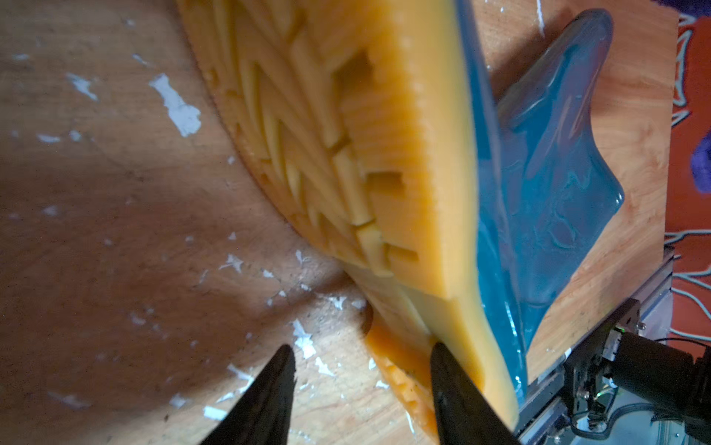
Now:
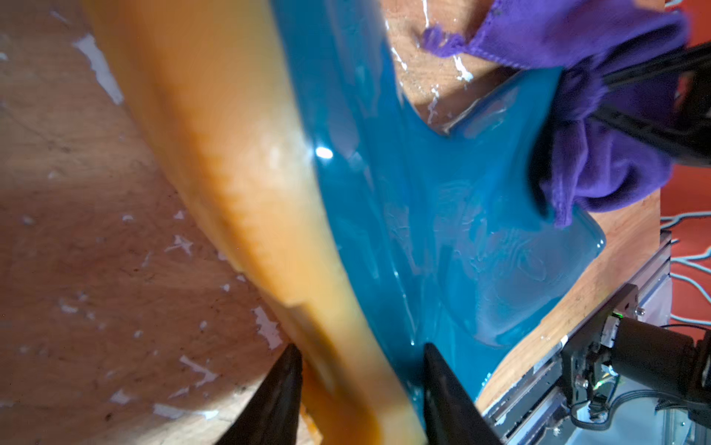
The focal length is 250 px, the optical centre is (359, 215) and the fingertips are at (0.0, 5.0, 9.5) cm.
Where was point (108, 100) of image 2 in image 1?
[177, 133]
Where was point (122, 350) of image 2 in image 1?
[181, 358]
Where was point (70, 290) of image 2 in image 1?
[139, 304]
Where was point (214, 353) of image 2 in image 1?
[257, 362]
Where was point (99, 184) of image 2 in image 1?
[167, 209]
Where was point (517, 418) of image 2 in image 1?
[521, 425]
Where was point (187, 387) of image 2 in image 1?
[233, 392]
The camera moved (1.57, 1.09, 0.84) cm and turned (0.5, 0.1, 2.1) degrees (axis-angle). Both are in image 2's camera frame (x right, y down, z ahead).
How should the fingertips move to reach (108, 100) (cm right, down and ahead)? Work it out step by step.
Same point in image 1: (177, 133)
Lens distortion: small
Without the rotation = (177, 133) rotated by (-0.5, -0.1, -2.1) degrees = (174, 142)
Parallax in x = 174 - 108 = 66 px
Pixels from centre = 174 - 359 = -185 px
Depth = (focal length · move right - pixels from centre · move ahead) / parallax = (250 · 1.57 - (-185) · 0.84) / 66 = (392.5 - (-155.4)) / 66 = 547.9 / 66 = 8.3 cm
Right of the camera ≈ -8.4 cm
Down from the camera ≈ -3.6 cm
From the fingertips = (right, down, depth) - fingertips = (-8.4, -3.6, 8.3) - (0.0, 5.0, 9.5) = (-8.4, -8.6, -1.2) cm
Between the fingers? no
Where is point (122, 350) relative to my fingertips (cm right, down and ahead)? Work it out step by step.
Same point in image 1: (181, 358)
Lens distortion: small
Without the rotation = (181, 358) rotated by (-0.5, -0.1, -2.1) degrees = (185, 368)
Parallax in x = 185 - 122 = 63 px
Pixels from centre = 185 - 359 = -174 px
Depth = (focal length · move right - pixels from centre · move ahead) / parallax = (250 · 1.57 - (-174) · 0.84) / 63 = (392.5 - (-146.16)) / 63 = 538.66 / 63 = 8.6 cm
Right of the camera ≈ -8.2 cm
Down from the camera ≈ 4.3 cm
From the fingertips = (right, down, depth) - fingertips = (-8.2, 4.3, 8.6) - (0.0, 5.0, 9.5) = (-8.2, -0.7, -0.9) cm
Between the fingers? no
